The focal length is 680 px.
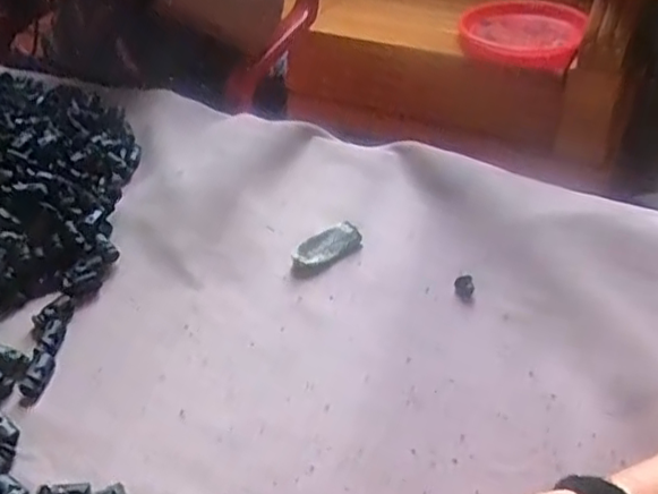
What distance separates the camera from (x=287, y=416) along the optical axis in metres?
0.409

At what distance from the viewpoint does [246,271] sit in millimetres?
509

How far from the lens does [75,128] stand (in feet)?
2.067

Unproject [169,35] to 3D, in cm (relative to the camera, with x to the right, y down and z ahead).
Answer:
(-19.4, -25.7, 83.2)

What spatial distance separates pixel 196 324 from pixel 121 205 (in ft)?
0.491

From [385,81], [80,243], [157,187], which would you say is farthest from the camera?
[385,81]

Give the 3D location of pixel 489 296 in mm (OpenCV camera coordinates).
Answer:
(111, 34, 474)

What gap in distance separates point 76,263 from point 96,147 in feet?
0.509

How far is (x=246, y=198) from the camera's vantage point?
56.5 centimetres

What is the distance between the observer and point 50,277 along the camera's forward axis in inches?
19.36

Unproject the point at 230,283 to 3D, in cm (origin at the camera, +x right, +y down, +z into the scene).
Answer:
(-7.2, 2.7, 50.0)

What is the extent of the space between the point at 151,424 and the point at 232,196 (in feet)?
0.706

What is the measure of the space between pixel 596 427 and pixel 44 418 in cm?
32.4

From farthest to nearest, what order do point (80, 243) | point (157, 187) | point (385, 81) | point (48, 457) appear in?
1. point (385, 81)
2. point (157, 187)
3. point (80, 243)
4. point (48, 457)

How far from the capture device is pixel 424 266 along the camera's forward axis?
1.661ft

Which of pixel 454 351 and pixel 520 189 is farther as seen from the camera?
pixel 520 189

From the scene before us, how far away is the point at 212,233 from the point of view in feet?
1.751

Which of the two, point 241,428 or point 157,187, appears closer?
point 241,428

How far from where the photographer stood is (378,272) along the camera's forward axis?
505 mm

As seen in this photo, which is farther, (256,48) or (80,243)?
(256,48)

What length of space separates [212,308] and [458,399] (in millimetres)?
179

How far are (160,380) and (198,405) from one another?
0.033 meters

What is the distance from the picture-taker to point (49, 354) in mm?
445
